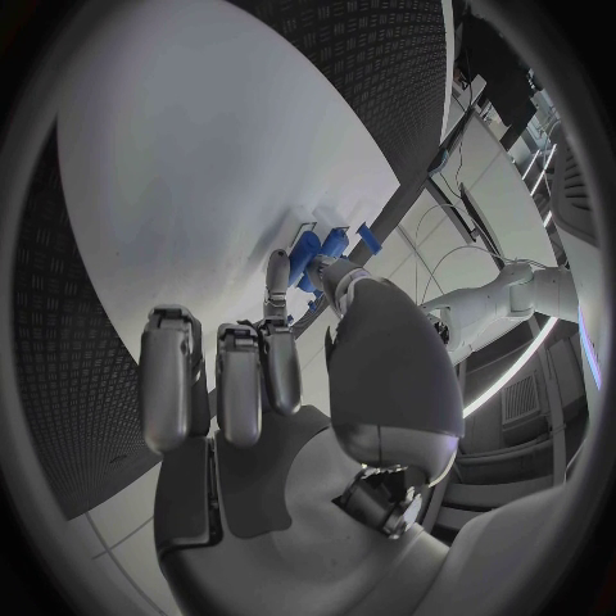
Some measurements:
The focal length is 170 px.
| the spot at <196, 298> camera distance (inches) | 3.8 |
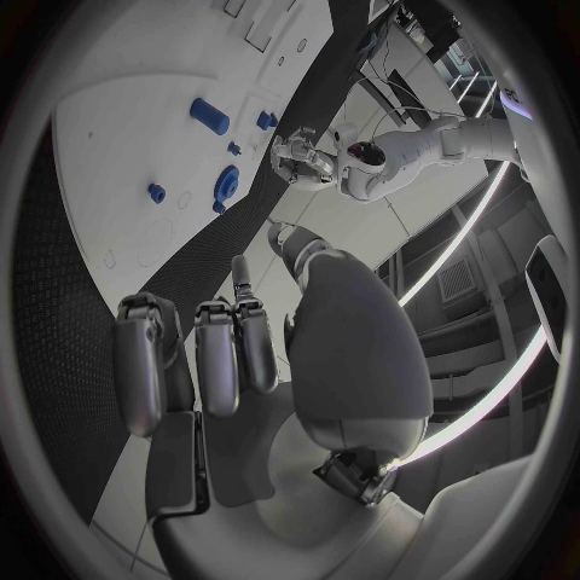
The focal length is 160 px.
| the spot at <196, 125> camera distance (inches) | 5.1 |
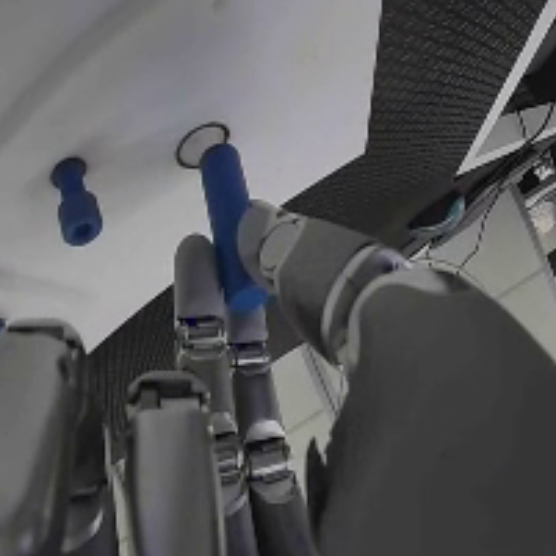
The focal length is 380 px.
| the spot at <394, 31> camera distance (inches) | 6.1 |
